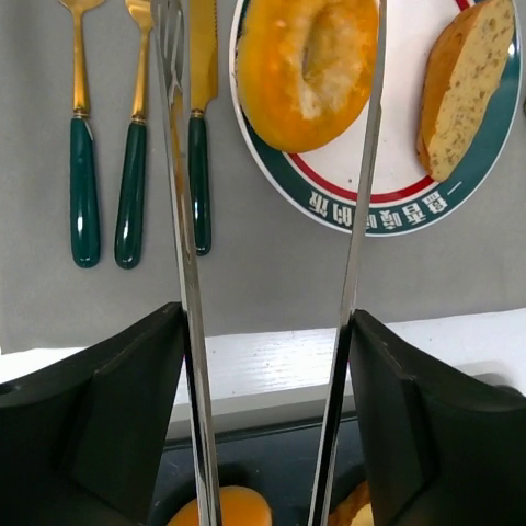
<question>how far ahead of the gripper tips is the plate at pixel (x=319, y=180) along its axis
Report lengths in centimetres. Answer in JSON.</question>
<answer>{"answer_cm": 13.5}</answer>
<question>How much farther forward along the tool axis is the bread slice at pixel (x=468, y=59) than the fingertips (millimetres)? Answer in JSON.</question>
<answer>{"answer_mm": 171}</answer>
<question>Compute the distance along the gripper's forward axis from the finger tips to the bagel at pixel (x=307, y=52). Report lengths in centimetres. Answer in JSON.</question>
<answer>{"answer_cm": 14.4}</answer>
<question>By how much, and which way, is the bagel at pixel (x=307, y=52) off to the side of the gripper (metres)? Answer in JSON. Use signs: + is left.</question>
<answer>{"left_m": -0.018}</answer>
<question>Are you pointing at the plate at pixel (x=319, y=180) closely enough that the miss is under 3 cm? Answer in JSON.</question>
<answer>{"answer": false}</answer>
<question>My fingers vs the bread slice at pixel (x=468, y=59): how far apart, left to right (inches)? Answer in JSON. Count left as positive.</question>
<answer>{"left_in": -4.5}</answer>
